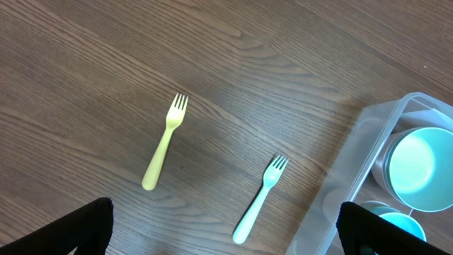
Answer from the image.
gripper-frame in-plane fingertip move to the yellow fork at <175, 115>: left 8 centimeters; down 7 centimeters
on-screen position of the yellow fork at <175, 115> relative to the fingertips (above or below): above
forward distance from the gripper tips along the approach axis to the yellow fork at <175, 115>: 26 centimeters
